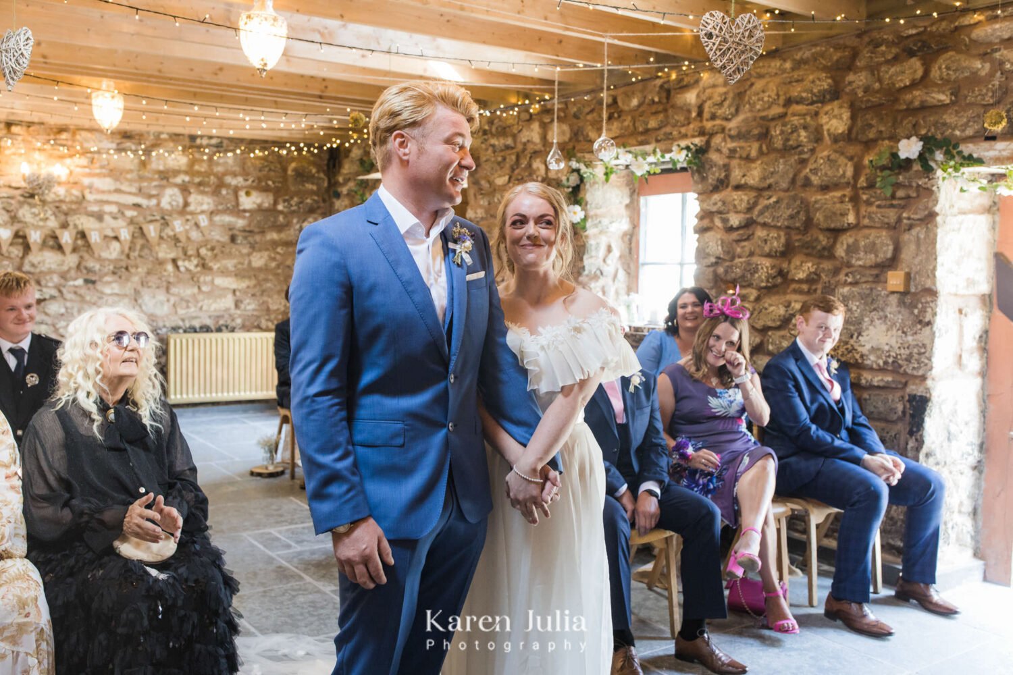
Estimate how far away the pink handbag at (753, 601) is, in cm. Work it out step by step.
Opposite edges: (726, 593), (786, 599)
True size: about 24.4 cm
Size in the image = sqrt((786 - 726)^2 + (599 - 593)^2) = 60 px
Focal length: about 870 px
Distance = focal length * true size / size in the image = 870 * 24.4 / 60 = 353.8 cm
